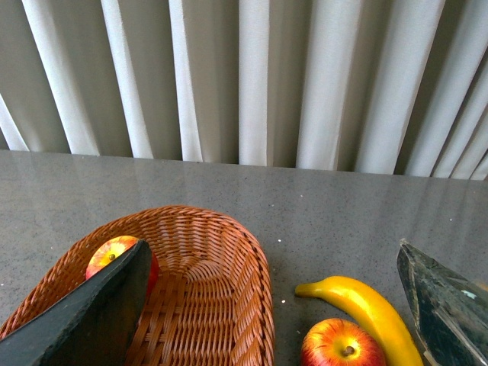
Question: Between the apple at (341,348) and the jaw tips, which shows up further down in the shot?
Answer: The apple at (341,348) is further down in the shot.

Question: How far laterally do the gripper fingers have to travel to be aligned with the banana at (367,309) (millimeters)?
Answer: 124 millimeters to the right, roughly.

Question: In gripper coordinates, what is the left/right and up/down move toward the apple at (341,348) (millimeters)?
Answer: Shift 78 millimeters to the right and 186 millimeters down.

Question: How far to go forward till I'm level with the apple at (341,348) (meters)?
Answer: Estimated 0.082 meters.

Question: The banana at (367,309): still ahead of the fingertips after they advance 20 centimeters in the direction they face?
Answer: No

